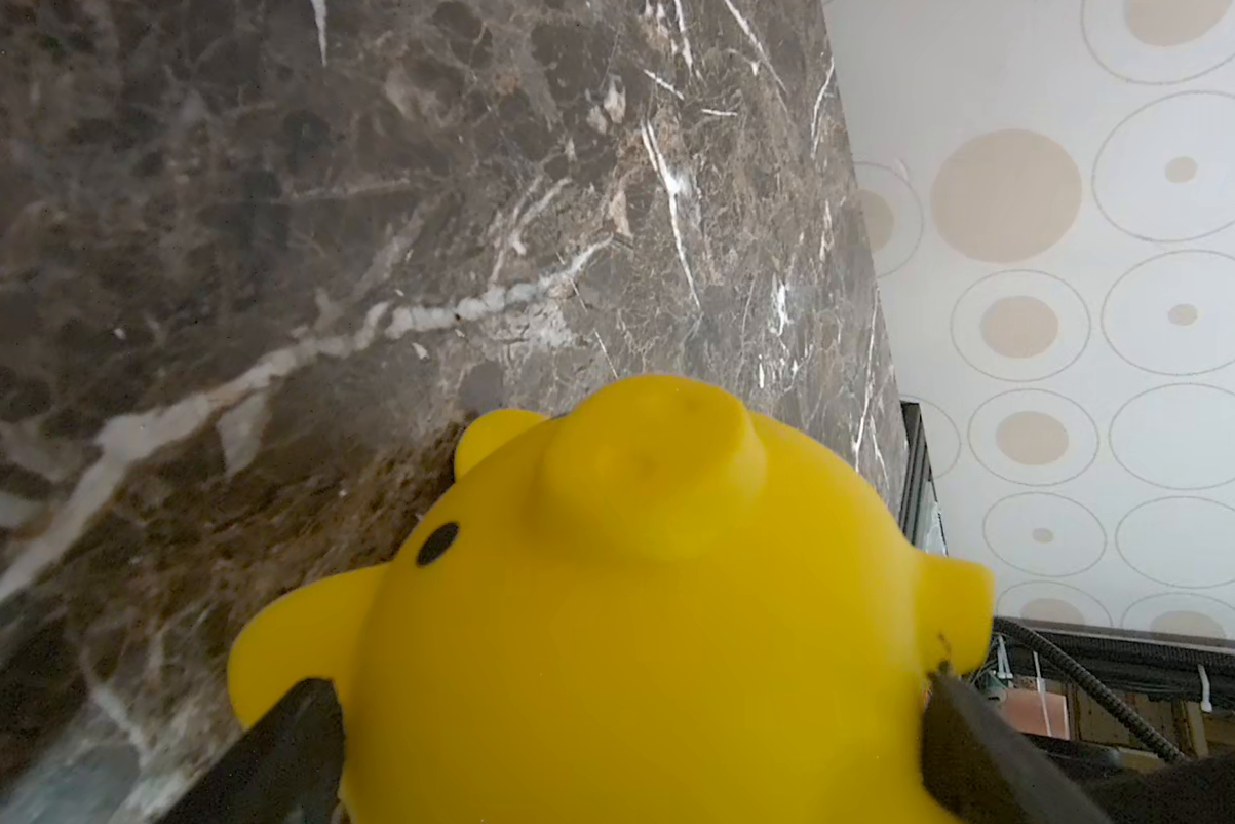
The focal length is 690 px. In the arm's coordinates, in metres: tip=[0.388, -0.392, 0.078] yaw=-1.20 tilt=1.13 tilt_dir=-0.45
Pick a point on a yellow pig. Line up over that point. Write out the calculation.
Yellow pig: at (666, 648)
Going straight down, the gripper lands at: (628, 714)
Error right in the image ~ -0.011 m, ignoring height (the point only appears right of the landing spot because of the viewpoint)
Error up in the image ~ 0.012 m
Image right, in the arm's axes = (cos(yaw), sin(yaw)) = (cos(-1.20), sin(-1.20)) = (0.362, -0.932)
Image up, in the arm's axes = (-sin(yaw), cos(yaw)) = (0.932, 0.362)
Move = error right * image right + error up * image up = -0.011 * (0.362, -0.932) + 0.012 * (0.932, 0.362) = (0.007, 0.015) m
Target = tip + move = (0.388, -0.392) + (0.007, 0.015) = (0.395, -0.377) m
Distance to move = sqrt(0.007**2 + 0.015**2) = 0.017 m
Already lined up (within 0.02 m)? 0.017 < 0.02, so yes
